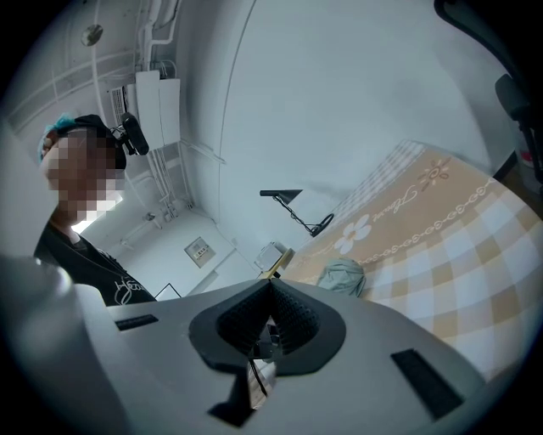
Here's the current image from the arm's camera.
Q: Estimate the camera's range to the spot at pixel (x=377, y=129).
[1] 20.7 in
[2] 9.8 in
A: 1
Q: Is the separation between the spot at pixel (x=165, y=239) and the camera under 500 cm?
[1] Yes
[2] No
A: 1
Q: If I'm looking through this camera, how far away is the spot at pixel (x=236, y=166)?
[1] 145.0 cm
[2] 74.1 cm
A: 1
